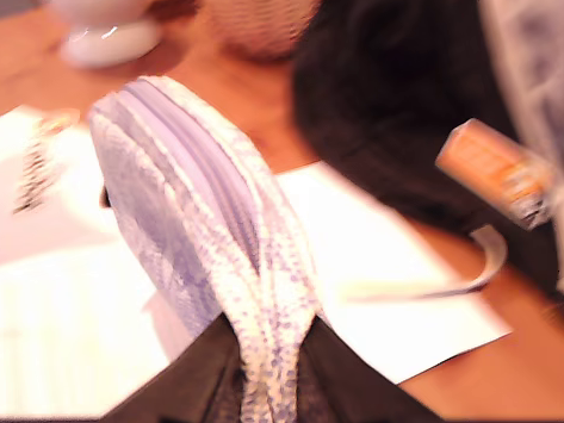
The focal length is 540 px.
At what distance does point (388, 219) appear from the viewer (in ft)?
1.348

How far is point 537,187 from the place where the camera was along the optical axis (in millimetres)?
390

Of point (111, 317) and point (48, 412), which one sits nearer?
point (48, 412)

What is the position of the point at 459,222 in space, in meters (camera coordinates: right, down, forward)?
(0.123, 0.007, 0.380)

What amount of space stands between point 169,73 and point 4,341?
0.399 metres

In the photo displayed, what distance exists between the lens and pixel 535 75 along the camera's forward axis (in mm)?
407

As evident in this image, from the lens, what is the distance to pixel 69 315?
1.175ft

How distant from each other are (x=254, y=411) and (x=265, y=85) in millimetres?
533

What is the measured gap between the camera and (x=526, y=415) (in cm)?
28.7

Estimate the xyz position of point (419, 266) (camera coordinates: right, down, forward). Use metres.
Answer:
(0.093, 0.037, 0.373)

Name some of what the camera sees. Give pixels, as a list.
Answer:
- thin purple zipper (199, 166)

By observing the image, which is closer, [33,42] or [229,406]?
[229,406]

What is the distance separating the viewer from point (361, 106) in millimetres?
487

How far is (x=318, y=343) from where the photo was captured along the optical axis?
103mm

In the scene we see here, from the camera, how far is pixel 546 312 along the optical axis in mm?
335

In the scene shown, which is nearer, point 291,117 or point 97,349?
point 97,349

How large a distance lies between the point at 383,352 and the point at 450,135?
0.216 meters

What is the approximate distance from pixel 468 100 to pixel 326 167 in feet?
0.413
